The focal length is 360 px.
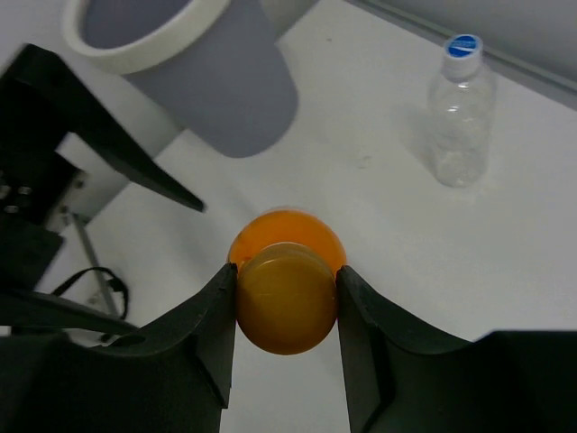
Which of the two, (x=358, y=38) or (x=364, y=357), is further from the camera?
(x=358, y=38)

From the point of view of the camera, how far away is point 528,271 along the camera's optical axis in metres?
0.401

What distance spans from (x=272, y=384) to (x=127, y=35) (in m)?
0.537

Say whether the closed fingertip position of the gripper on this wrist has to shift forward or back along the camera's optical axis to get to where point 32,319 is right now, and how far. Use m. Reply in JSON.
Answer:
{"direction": "forward", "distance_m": 0.036}

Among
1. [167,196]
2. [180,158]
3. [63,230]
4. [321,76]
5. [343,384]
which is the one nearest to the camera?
[167,196]

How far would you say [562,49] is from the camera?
47.2cm

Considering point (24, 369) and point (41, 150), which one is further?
point (41, 150)

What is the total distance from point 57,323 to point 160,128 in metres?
0.681

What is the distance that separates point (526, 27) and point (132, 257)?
28.59 inches

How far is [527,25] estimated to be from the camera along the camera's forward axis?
19.16 inches

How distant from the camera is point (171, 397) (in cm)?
6.5

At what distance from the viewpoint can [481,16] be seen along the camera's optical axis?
0.534m

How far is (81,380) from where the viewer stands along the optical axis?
43 millimetres

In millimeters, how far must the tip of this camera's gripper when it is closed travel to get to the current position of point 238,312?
29

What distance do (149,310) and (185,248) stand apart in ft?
0.386

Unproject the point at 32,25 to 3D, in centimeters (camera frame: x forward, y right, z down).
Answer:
(55.5, -41.4, -30.8)

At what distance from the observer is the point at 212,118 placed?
1.708ft

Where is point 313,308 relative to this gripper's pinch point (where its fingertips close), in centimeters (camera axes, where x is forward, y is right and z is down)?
(-2.1, 0.9, 1.0)

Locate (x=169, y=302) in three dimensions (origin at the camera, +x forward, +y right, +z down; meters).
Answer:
(0.578, -0.206, 0.134)

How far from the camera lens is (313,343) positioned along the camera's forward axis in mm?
129

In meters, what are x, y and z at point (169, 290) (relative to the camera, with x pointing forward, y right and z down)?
(0.587, -0.208, 0.116)

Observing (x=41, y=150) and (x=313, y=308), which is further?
(x=41, y=150)

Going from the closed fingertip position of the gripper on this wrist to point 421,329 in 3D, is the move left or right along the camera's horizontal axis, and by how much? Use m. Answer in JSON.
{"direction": "right", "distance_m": 0.031}

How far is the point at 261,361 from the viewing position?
1.579 feet

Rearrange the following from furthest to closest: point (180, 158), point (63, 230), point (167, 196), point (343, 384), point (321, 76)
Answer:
point (63, 230)
point (180, 158)
point (321, 76)
point (343, 384)
point (167, 196)

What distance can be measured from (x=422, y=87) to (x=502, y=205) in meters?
0.226

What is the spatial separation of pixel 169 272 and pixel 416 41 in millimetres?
566
